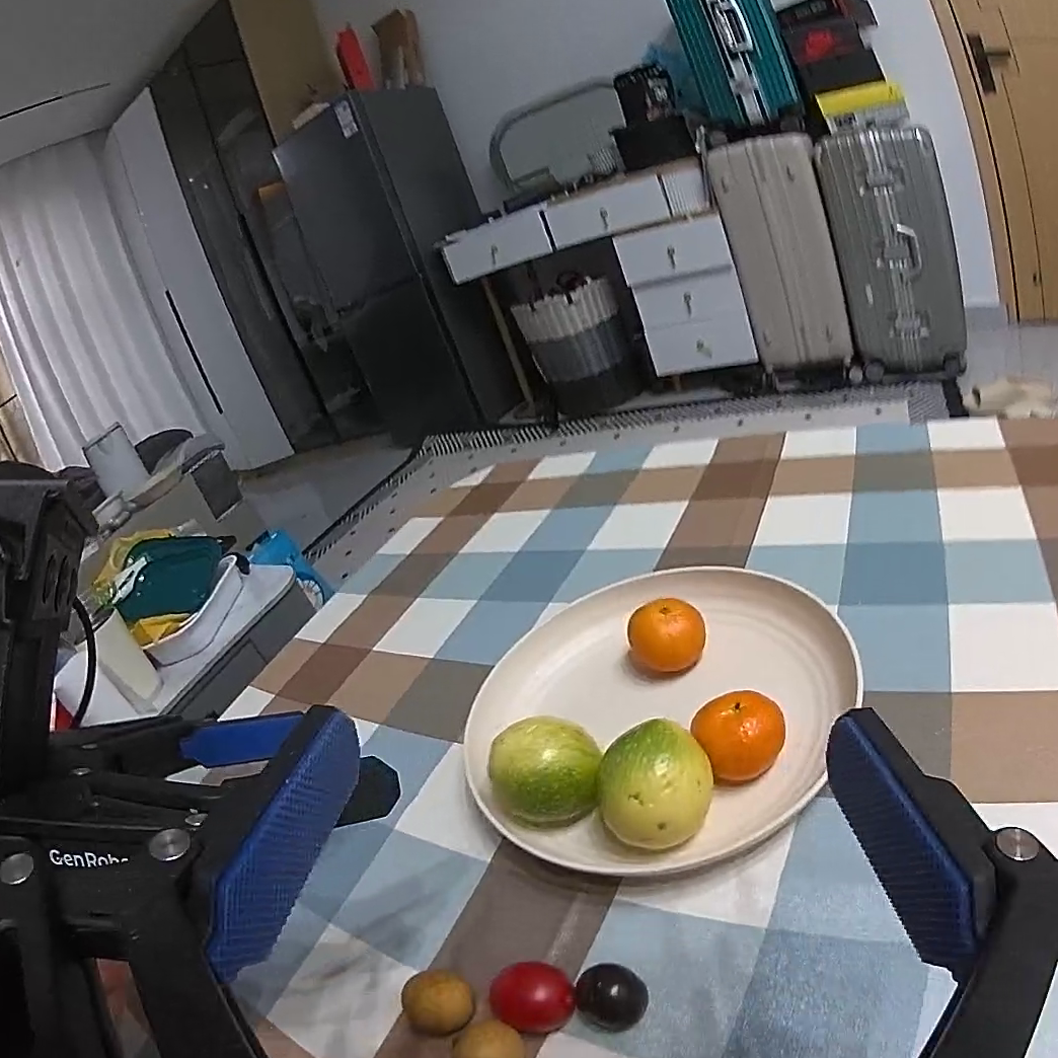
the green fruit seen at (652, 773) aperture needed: 4.4cm.
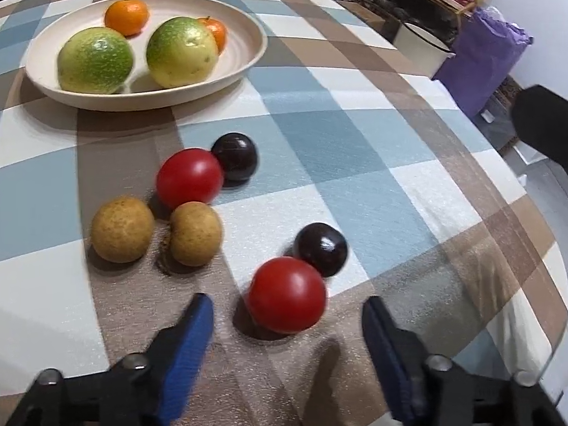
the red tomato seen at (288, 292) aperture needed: 3.0cm.
